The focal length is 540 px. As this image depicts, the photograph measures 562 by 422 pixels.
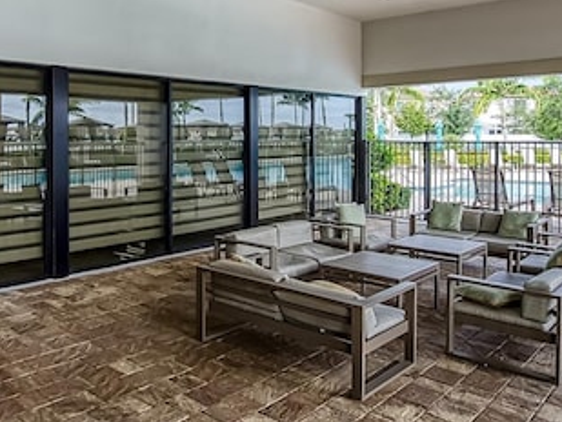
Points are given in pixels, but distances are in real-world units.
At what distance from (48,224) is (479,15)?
7.36 meters

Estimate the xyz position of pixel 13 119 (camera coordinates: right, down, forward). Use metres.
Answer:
(-2.82, -0.96, 5.35)

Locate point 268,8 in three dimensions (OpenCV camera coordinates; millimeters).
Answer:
(-209, -3161, 8071)

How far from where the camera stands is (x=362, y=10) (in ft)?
30.1

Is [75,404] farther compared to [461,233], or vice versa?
[461,233]

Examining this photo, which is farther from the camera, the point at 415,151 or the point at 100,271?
the point at 415,151

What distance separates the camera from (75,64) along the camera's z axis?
221 inches

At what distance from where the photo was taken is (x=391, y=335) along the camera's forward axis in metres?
3.73

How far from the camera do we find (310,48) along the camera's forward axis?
894 cm

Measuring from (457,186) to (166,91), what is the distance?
21.0 feet

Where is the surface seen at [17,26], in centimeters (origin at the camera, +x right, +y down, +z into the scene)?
(-268, -187, 505)

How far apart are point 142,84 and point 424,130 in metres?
16.8

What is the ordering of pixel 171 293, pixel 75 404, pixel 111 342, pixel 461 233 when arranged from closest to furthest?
pixel 75 404
pixel 111 342
pixel 171 293
pixel 461 233

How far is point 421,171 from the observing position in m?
10.8

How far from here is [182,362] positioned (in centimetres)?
387

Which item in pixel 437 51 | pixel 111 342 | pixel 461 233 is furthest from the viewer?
pixel 437 51

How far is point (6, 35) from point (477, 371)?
5.03 meters

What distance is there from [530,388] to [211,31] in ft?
18.2

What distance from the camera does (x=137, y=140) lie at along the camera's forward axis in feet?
21.7

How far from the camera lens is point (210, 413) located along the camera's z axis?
10.6 ft

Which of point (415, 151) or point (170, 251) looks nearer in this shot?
point (170, 251)

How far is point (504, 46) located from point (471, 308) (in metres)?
6.04

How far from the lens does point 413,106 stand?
2200 cm
